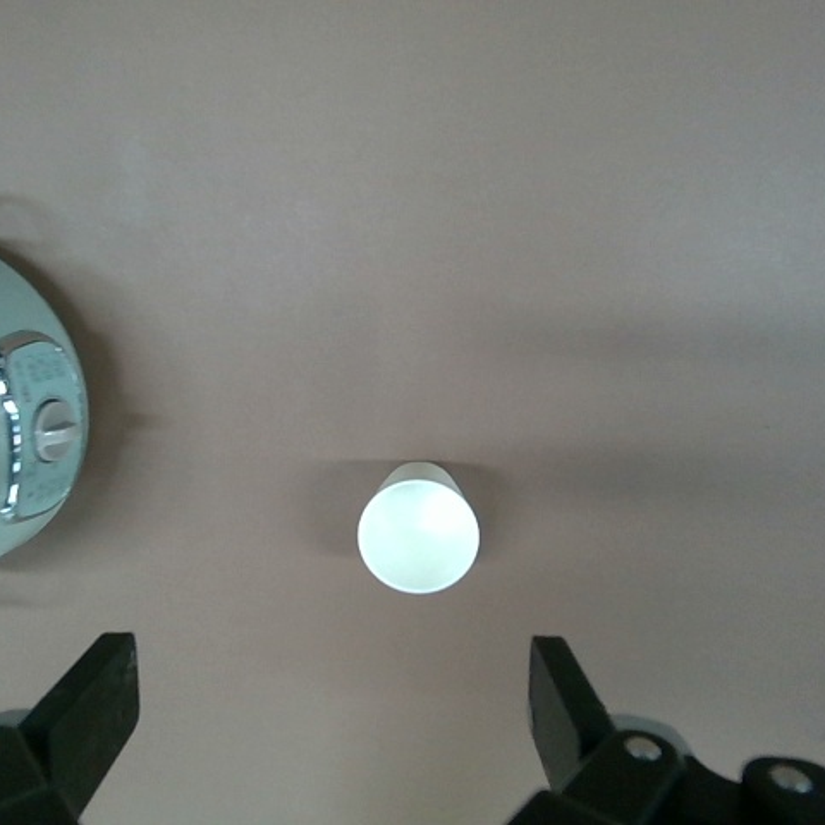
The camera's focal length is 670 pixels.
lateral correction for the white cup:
Right
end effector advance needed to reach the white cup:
26.2 centimeters
